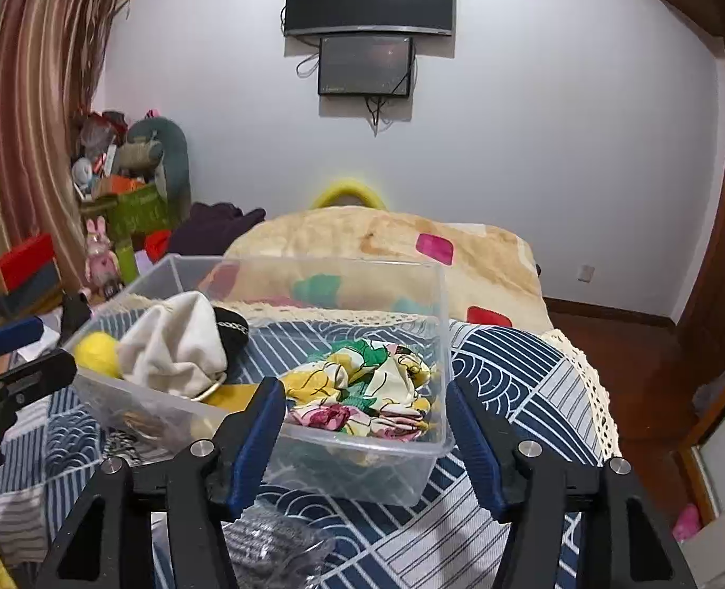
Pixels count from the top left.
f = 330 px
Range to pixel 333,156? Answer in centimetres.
Pixel 333,156 sits about 140 centimeters away.
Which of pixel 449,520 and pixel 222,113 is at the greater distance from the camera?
Pixel 222,113.
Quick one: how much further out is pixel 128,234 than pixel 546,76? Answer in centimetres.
Just about 21 centimeters.
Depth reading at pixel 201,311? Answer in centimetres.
It's 18 centimeters away.
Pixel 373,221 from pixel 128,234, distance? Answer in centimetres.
My estimate is 123 centimeters.
